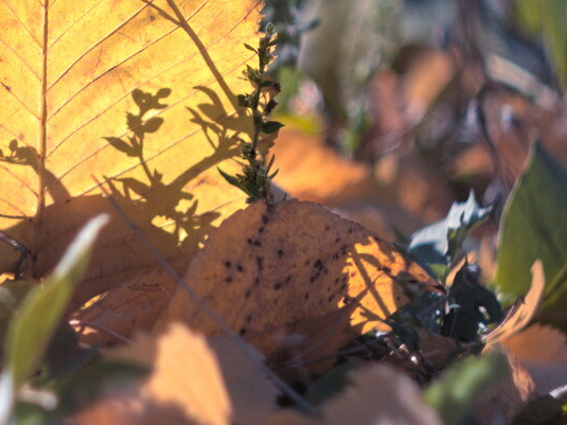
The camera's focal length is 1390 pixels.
What's the range from the camera to the brown dried leaf @ 294,280, in centimetres? No need to be exact.
Answer: Approximately 20 cm.
